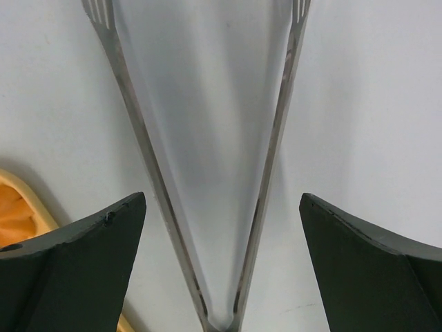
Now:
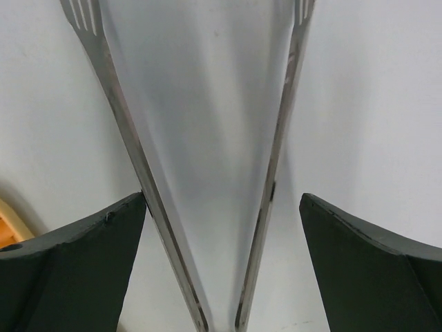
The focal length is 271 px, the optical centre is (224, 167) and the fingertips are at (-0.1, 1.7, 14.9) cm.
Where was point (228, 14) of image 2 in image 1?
[230, 13]
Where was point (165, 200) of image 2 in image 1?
[170, 190]
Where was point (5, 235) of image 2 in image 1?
[25, 214]
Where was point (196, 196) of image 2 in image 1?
[199, 187]
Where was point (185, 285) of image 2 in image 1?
[187, 270]
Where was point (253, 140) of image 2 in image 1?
[251, 136]
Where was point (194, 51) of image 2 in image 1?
[198, 48]
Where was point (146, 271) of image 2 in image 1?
[153, 257]
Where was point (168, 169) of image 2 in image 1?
[174, 161]
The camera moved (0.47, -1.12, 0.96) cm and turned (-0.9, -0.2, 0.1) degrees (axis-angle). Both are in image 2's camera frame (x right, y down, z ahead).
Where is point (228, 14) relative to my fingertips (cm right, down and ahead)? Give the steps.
Same point in image 1: (230, 13)
Lens distortion: small
Without the rotation = (230, 13) rotated by (0.9, 0.2, -0.1) degrees = (231, 7)
Shift in y = 7 - 14 = -7 px, too small to triangulate
Estimated depth ≈ 13.7 cm
Right of the camera = (x - centre x) × depth / focal length = (228 - 224) × 13.7 / 271 = 0.2 cm
Down from the camera = (y - centre y) × depth / focal length = (14 - 167) × 13.7 / 271 = -7.7 cm
From the fingertips = (right, down, depth) - fingertips = (0.2, -7.7, 13.7) - (-0.1, 1.7, 14.9) = (0.3, -9.4, -1.2) cm
If I closed now, would that point be between the fingertips? no
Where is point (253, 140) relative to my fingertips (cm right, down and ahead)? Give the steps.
Same point in image 1: (251, 136)
Lens distortion: small
Without the rotation = (251, 136) rotated by (0.9, 0.2, -0.1) degrees = (252, 132)
Shift in y = 132 - 140 = -8 px, too small to triangulate
Estimated depth ≈ 15.4 cm
Right of the camera = (x - centre x) × depth / focal length = (253 - 224) × 15.4 / 271 = 1.6 cm
Down from the camera = (y - centre y) × depth / focal length = (140 - 167) × 15.4 / 271 = -1.5 cm
From the fingertips = (right, down, depth) - fingertips = (1.6, -1.5, 15.4) - (-0.1, 1.7, 14.9) = (1.7, -3.2, 0.5) cm
If I closed now, would that point be between the fingertips? no
